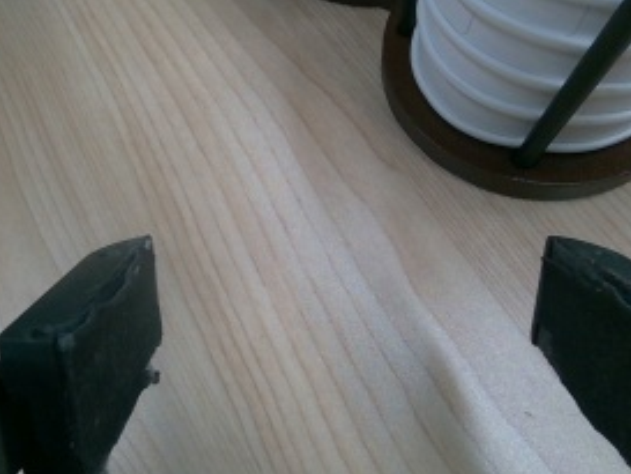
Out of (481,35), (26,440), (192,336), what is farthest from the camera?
(192,336)

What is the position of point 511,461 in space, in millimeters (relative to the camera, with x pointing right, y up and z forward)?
(53, -61, 137)

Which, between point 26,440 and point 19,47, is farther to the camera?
point 19,47

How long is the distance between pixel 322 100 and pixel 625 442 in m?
0.146

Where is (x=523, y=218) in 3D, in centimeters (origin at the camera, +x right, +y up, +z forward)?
(6.7, 0.6, 16.4)

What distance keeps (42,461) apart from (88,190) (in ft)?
0.425

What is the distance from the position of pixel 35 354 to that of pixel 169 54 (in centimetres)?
16.6

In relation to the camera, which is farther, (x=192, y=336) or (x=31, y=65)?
(x=31, y=65)

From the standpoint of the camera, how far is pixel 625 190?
0.543 feet

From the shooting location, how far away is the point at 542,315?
3.70 inches

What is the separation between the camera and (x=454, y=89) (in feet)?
0.501

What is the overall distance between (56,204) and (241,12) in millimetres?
106

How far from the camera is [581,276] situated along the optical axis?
0.081m

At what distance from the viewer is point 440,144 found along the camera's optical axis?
164 mm

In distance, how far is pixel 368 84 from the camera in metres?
0.189

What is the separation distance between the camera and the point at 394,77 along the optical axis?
0.579 feet

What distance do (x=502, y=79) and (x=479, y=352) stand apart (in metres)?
0.078

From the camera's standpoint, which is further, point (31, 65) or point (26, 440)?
point (31, 65)

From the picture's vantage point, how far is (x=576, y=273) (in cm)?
8.3

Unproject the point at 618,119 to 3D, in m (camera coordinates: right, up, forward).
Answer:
(0.084, 0.033, 0.141)

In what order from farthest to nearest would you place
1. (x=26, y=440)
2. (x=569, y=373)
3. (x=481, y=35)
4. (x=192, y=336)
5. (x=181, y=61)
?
(x=181, y=61) → (x=192, y=336) → (x=481, y=35) → (x=569, y=373) → (x=26, y=440)

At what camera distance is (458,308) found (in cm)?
15.4

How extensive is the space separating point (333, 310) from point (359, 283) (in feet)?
0.039
